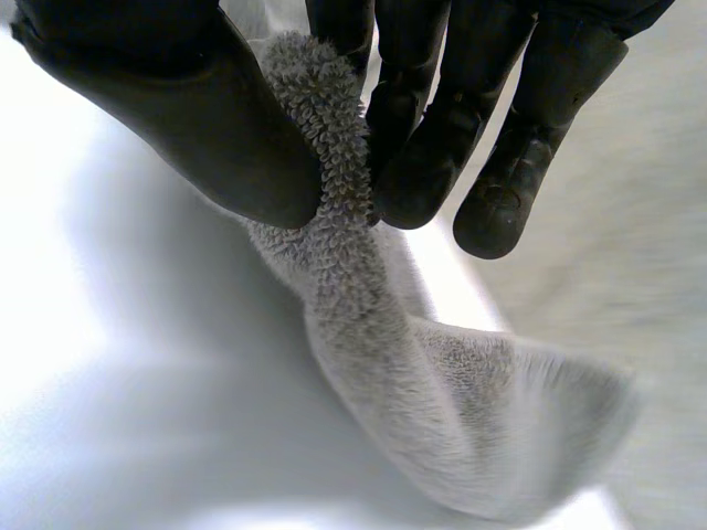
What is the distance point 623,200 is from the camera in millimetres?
566

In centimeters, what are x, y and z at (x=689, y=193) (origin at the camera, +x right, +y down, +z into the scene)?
(41.3, -8.2, 52.2)

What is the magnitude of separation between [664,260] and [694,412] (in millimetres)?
177

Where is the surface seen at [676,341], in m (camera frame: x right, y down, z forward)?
(0.385, 0.095, 0.507)

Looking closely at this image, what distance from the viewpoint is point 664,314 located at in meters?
0.52

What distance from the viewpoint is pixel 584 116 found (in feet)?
2.00

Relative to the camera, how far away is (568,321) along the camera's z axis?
1.915ft

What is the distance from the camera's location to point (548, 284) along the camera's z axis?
0.61 metres

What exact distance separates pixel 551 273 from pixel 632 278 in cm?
9.7

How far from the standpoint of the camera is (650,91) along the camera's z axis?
1.859ft

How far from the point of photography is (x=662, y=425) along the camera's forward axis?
503 mm

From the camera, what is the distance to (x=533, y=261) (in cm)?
62.6

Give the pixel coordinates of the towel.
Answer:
(442, 409)

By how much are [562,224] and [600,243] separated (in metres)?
0.06

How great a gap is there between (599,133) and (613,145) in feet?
0.09
